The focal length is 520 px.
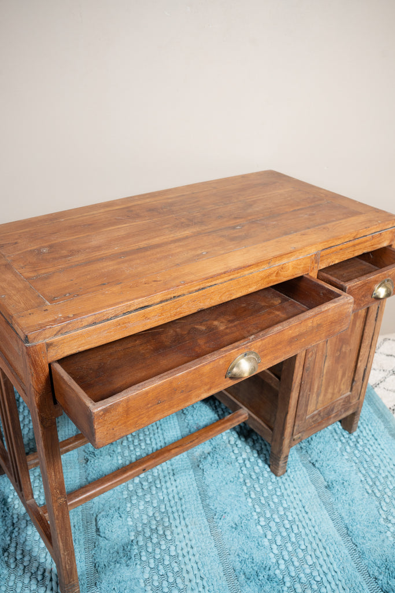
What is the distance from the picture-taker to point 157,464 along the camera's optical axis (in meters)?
1.46

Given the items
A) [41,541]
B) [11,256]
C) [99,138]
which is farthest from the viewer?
[99,138]

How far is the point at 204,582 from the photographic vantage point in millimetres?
1287

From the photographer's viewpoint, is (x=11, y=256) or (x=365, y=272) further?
(x=365, y=272)

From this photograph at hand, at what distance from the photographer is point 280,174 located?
174cm

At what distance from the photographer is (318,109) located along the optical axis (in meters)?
1.90

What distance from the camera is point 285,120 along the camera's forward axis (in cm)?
188

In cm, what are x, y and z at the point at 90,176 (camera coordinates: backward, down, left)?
(-169, -39, 35)

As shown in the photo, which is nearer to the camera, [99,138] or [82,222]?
[82,222]

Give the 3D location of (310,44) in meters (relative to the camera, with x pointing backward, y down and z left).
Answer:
(-1.77, -0.86, -0.39)

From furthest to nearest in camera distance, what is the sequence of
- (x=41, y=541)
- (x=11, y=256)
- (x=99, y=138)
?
1. (x=99, y=138)
2. (x=41, y=541)
3. (x=11, y=256)

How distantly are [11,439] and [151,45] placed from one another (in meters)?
1.20

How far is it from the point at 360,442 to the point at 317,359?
467mm

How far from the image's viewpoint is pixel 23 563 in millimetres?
1320

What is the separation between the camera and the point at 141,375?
102 cm

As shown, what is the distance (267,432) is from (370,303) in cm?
53

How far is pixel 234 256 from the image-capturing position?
45.9 inches

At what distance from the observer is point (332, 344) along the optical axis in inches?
58.2

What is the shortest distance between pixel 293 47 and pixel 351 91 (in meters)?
0.30

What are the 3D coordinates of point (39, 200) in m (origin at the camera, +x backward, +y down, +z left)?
(-1.65, -0.31, 0.51)

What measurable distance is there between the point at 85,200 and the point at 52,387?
2.92 feet

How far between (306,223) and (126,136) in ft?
2.25

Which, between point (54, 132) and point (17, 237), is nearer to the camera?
point (17, 237)
